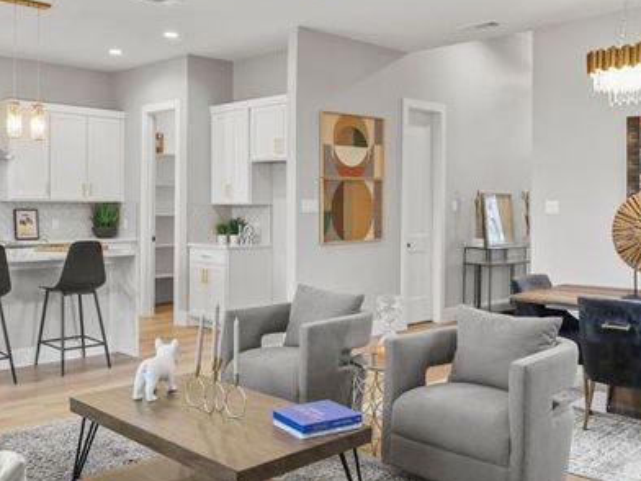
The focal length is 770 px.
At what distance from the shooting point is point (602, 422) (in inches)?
180

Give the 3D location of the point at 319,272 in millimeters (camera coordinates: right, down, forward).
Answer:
(-17, 288, 6962)

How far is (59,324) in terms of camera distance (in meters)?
5.83

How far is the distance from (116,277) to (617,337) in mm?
3732

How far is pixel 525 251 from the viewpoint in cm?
904

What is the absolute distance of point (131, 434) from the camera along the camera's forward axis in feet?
9.28

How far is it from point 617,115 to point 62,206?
562 cm

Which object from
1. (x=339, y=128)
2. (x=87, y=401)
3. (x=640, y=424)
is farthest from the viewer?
(x=339, y=128)

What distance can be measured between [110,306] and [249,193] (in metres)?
2.05

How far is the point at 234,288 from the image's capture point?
288 inches

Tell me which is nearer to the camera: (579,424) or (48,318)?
(579,424)

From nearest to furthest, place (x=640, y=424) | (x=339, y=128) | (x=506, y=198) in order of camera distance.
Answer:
(x=640, y=424) → (x=339, y=128) → (x=506, y=198)

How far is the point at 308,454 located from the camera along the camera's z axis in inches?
104

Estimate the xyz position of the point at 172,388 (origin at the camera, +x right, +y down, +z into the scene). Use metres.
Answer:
(-0.65, 0.65, 3.32)

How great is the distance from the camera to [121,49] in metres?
7.50

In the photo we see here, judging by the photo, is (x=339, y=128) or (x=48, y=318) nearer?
(x=48, y=318)

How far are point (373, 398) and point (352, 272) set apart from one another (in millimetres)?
3213

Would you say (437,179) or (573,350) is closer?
(573,350)

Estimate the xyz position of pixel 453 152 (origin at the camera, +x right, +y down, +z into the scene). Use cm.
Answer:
(141, -94, 830)

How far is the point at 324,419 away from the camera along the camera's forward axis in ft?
9.21

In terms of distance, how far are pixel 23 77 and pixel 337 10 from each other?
3.76m

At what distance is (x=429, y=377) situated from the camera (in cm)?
562

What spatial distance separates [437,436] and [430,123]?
209 inches
